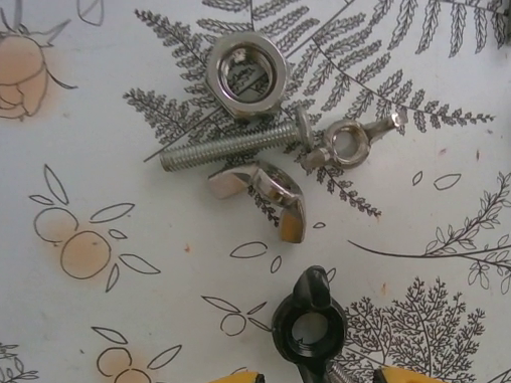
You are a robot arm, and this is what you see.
- Compute the depth of the nut @ column 238, row 47 in camera coordinates.
- 92 mm
- Please work out how wide the nut @ column 238, row 47 is.
- 19 mm
